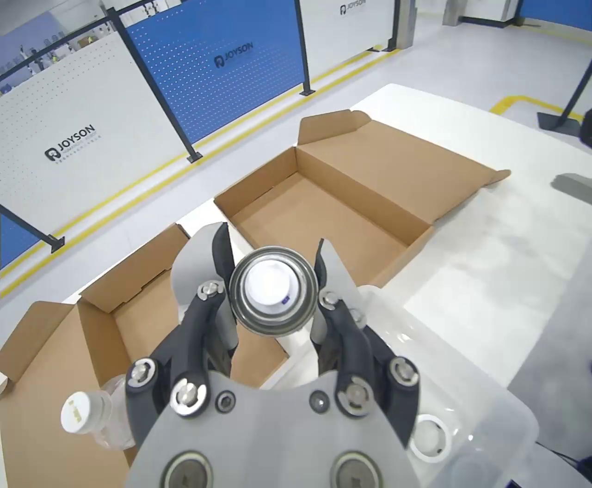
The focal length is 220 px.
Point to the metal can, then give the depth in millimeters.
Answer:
[274,295], 105 millimeters

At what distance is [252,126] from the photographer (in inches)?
91.70

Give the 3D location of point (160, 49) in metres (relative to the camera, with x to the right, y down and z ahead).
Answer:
(-0.894, -1.471, 1.535)

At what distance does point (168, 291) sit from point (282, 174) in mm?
340

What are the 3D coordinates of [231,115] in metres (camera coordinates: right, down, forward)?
(-0.489, -1.325, 2.191)

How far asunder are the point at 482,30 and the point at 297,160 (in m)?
4.52

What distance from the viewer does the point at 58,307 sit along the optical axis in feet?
1.13

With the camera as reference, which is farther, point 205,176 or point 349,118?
point 205,176

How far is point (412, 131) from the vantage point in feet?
1.74

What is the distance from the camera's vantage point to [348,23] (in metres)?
2.31

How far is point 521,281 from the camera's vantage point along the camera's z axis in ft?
1.01

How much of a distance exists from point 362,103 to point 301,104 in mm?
2099

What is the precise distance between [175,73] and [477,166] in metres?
2.15

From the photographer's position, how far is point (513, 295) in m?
0.30

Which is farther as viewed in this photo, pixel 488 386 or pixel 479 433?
pixel 479 433

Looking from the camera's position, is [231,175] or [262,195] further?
[231,175]

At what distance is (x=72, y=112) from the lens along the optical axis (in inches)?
57.41

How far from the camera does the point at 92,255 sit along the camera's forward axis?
5.660ft
